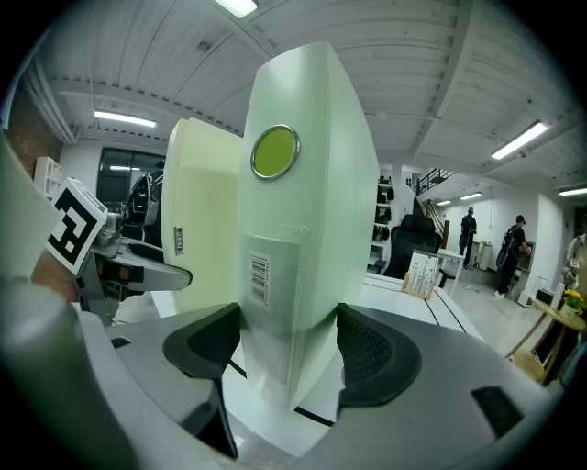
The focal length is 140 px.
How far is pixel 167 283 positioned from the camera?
126 millimetres

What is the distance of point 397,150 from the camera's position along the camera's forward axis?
2.524m

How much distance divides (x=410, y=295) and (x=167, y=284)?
1.963 ft

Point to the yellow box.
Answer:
(198, 229)

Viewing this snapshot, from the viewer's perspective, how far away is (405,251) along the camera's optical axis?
43.91 inches

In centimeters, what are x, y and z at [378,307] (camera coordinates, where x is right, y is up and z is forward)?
(23.5, -19.0, 31.3)

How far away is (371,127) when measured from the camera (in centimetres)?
203.7

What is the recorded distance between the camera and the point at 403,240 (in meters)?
1.137

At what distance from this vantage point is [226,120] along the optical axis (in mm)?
2187

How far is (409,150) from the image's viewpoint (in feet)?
7.672

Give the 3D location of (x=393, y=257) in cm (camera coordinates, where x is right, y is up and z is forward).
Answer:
(102.4, -21.2, 118.5)

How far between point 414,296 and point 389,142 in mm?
3525

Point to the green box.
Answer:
(307,240)

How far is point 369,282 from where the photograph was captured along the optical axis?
1.478 feet

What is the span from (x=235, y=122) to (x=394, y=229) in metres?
3.334
